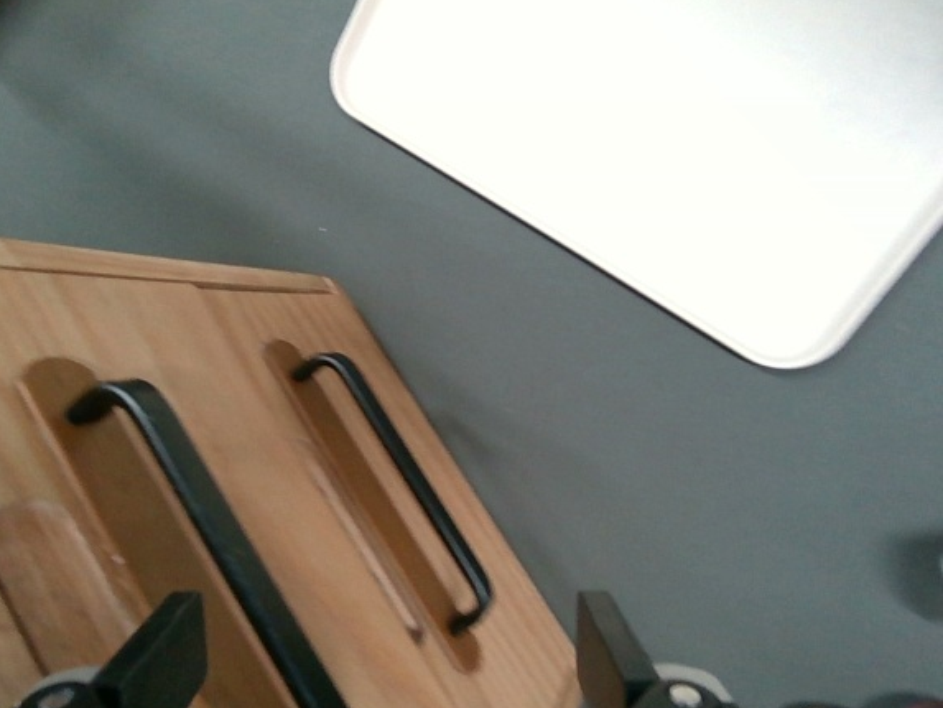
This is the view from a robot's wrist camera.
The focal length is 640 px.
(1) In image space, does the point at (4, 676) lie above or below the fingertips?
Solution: below
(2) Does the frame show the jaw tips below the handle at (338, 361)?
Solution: yes
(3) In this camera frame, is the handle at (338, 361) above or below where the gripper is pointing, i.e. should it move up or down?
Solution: up
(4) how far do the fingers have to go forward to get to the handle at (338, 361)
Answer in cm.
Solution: 20
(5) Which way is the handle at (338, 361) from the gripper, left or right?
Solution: left
